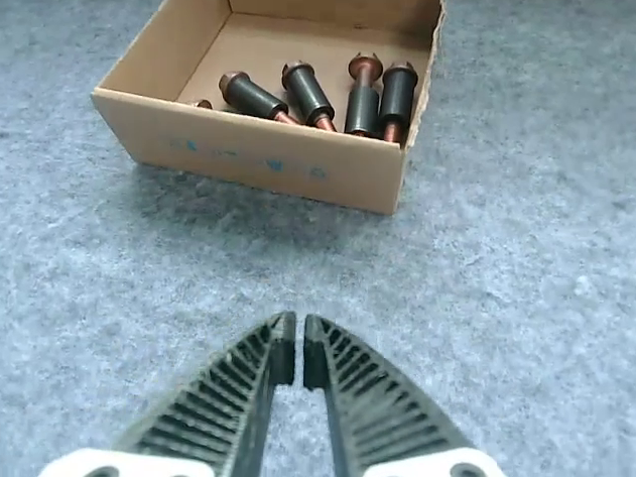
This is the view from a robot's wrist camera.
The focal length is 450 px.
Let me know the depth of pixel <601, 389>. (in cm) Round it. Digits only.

18

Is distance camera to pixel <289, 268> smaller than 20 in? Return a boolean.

True

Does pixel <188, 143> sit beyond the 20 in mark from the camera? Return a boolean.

False

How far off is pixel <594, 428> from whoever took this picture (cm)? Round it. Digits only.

18

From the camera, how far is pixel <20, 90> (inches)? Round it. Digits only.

12

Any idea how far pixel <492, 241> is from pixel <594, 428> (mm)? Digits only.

89

